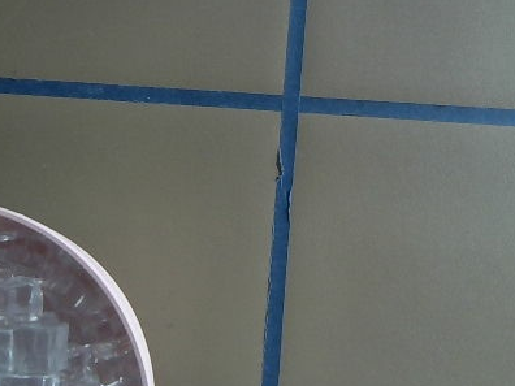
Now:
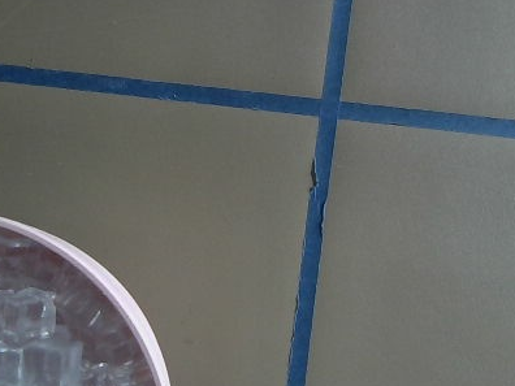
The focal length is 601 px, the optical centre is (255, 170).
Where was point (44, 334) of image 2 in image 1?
[33, 318]
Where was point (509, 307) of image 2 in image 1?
[465, 278]
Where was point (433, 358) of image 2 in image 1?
[398, 329]
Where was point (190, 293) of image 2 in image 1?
[169, 279]
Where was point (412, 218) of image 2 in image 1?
[372, 201]
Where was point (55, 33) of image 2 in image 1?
[36, 46]
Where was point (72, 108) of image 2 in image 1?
[54, 114]
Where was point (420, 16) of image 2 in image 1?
[369, 16]
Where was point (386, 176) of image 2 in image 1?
[346, 162]
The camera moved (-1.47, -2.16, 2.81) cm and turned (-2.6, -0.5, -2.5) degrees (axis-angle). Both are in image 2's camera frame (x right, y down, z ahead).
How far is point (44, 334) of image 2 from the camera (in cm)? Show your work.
Match in image 1: (33, 318)
Lens distortion: small
Without the rotation = (33, 318) rotated by (2.6, 0.5, 2.5) degrees = (35, 279)
Disparity in y = 279 - 334 = -55 px
Pixels from centre = 279 - 170 = 109 px
Depth = (focal length * move down - pixels from centre * move ahead) / disparity = (601 * (-2.16) - 109 * 2.81) / (-55) = (-1298.16 - 306.29) / (-55) = -1604.45 / (-55) = 29.2 cm
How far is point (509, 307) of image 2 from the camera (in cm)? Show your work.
Match in image 1: (465, 278)
Lens distortion: small
Without the rotation = (465, 278) rotated by (2.6, 0.5, 2.5) degrees = (465, 259)
Disparity in y = 259 - 307 = -48 px
Pixels from centre = 259 - 170 = 89 px
Depth = (focal length * move down - pixels from centre * move ahead) / disparity = (601 * (-2.16) - 89 * 2.81) / (-48) = (-1298.16 - 250.09) / (-48) = -1548.25 / (-48) = 32.3 cm
